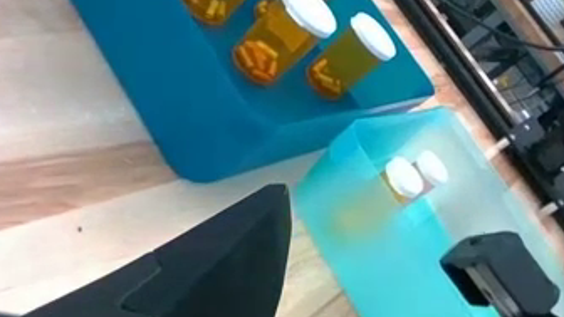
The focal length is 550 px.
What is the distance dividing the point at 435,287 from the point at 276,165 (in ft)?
0.431

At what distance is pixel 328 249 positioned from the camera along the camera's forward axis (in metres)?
0.343

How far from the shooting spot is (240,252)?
0.273 feet

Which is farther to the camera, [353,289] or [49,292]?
[353,289]

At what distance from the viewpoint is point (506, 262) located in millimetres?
209

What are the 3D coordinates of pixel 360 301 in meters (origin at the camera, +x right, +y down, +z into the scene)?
(0.048, 0.086, 0.335)

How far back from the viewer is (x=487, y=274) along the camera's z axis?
0.212 meters

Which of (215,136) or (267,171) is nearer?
(215,136)

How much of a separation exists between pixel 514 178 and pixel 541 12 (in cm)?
146.8

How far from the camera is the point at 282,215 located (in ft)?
0.333

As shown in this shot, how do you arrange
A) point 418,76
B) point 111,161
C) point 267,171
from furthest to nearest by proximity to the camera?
point 418,76, point 267,171, point 111,161

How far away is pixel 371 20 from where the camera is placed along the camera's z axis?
1.482ft

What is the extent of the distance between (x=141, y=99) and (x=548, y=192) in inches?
22.78

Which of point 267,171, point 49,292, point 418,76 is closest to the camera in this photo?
point 49,292

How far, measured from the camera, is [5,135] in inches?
10.28

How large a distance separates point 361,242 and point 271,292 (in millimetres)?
235

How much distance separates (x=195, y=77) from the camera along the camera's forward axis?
0.923ft

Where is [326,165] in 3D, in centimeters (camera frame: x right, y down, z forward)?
(2.8, 0.4, 33.0)

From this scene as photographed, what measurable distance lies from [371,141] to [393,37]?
0.156 metres

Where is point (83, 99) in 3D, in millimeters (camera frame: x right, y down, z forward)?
(-99, -31, 298)

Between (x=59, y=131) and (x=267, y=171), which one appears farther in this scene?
(x=267, y=171)

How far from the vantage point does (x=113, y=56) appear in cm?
31.5
